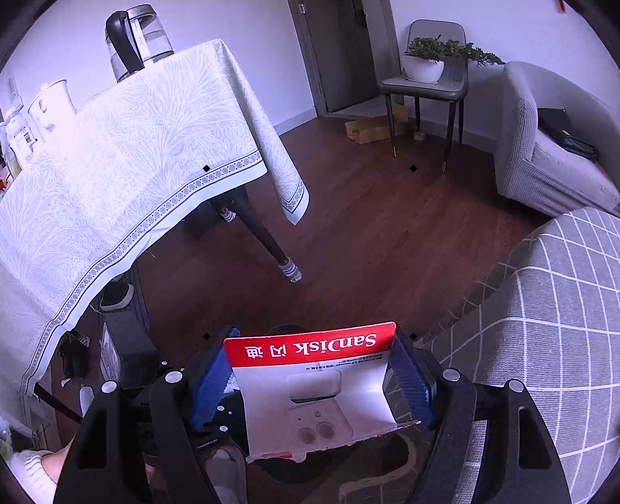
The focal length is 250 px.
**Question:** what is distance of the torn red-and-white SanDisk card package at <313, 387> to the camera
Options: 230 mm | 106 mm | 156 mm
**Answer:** 106 mm

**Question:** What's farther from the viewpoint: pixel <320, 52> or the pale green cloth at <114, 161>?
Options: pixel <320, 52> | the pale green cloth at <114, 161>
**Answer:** pixel <320, 52>

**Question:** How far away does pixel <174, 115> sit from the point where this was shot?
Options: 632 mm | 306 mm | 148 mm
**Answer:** 306 mm

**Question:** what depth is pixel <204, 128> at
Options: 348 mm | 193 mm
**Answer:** 348 mm

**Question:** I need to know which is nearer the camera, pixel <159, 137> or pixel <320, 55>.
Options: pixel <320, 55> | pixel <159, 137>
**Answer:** pixel <159, 137>

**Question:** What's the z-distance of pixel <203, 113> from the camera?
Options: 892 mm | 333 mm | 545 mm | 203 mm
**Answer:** 333 mm

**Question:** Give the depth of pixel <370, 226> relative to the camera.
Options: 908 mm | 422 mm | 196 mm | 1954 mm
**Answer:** 908 mm

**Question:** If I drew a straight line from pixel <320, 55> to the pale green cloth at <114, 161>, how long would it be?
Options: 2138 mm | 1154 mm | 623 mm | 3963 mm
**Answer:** 2138 mm

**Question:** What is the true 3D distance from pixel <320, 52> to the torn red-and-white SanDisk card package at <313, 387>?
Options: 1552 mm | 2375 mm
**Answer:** 2375 mm

